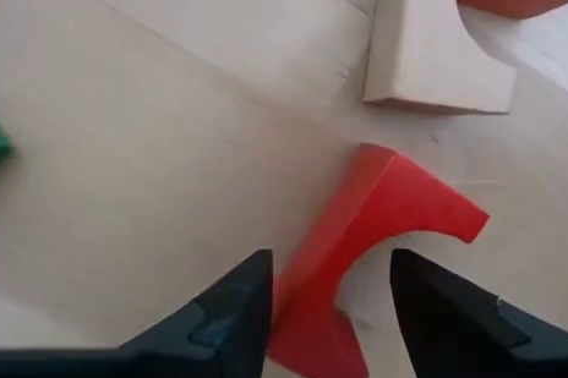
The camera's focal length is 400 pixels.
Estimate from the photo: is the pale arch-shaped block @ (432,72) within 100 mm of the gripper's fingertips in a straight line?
yep
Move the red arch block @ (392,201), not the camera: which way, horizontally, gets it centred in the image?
left
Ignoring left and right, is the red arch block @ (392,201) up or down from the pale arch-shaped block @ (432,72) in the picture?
down
